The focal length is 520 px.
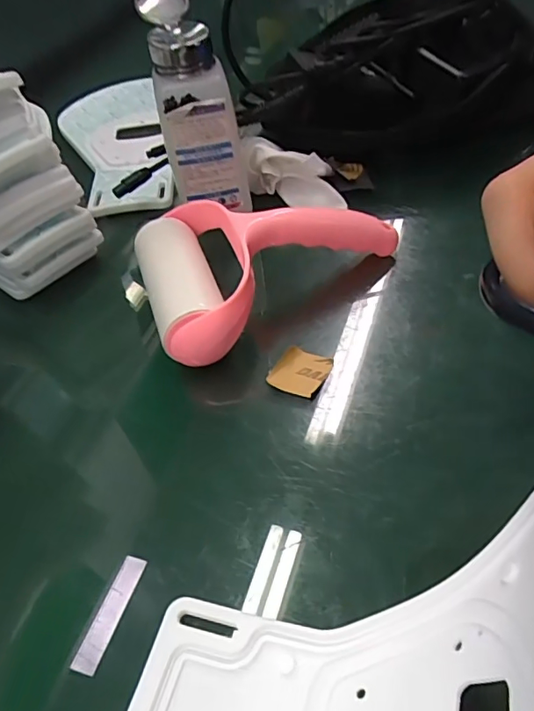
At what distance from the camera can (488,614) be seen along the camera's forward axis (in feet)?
0.568

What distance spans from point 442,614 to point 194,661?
0.338 ft

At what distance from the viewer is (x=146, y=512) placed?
948 mm

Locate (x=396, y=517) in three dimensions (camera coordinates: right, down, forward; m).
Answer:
(0.064, 0.079, 0.247)

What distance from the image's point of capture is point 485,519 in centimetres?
24.0

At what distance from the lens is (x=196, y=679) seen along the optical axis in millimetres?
208

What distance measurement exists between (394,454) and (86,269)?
274 mm

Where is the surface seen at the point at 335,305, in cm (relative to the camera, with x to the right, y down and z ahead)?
(5.1, -3.7, 38.5)

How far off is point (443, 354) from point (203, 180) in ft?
0.694

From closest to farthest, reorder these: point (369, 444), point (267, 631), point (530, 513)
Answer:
point (530, 513), point (267, 631), point (369, 444)

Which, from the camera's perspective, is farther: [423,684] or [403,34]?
[403,34]

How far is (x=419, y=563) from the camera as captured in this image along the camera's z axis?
0.231 metres

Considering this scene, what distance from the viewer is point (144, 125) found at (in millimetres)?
525

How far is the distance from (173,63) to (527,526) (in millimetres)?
332

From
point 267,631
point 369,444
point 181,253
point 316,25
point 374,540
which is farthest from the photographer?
point 316,25

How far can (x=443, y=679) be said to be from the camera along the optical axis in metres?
0.175

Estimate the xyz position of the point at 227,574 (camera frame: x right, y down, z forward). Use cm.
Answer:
(-6.8, 39.2, 91.6)

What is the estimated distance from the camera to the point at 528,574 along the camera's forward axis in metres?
0.165

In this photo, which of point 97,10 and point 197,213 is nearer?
point 197,213

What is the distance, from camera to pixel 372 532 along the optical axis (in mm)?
244

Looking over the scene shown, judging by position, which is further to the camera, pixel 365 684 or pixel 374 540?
pixel 374 540

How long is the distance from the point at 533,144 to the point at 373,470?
39.2 centimetres

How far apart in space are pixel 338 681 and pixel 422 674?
3.5cm
